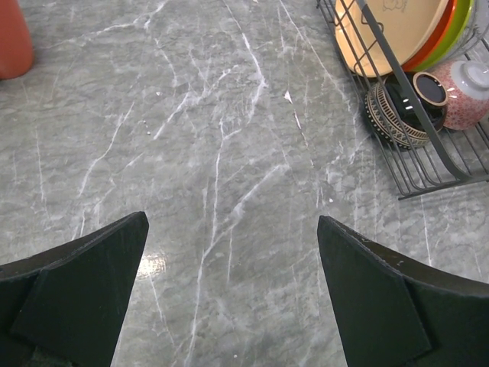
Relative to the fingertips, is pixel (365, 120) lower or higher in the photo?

In the photo, pixel (365, 120) appears higher than the fingertips.

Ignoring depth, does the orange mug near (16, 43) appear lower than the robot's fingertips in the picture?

No.

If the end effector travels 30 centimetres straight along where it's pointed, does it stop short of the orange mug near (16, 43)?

no

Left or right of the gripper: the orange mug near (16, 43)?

Should be left.

